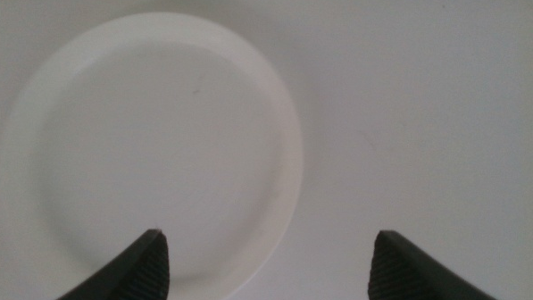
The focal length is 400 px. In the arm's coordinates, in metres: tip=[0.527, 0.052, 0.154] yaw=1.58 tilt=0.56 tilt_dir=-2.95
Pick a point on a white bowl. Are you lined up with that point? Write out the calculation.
White bowl: at (154, 160)
Going straight down, the gripper lands at: (281, 244)
Error right in the image ≈ -0.083 m
Error up in the image ≈ 0.052 m
Image right, in the arm's axes = (cos(yaw), sin(yaw)) = (cos(1.58), sin(1.58)) = (-0.009, 1.000)
Image up, in the arm's axes = (-sin(yaw), cos(yaw)) = (-1.000, -0.009)
Move = error right * image right + error up * image up = -0.083 * (-0.009, 1.000) + 0.052 * (-1.000, -0.009) = (-0.051, -0.083) m
Goal = tip + move = (0.527, 0.052) + (-0.051, -0.083) = (0.476, -0.031) m
Distance to move = sqrt((-0.051)^2 + (-0.083)^2) = 0.097 m
Lined up (within 0.02 m)? 0.097 >= 0.02, so no
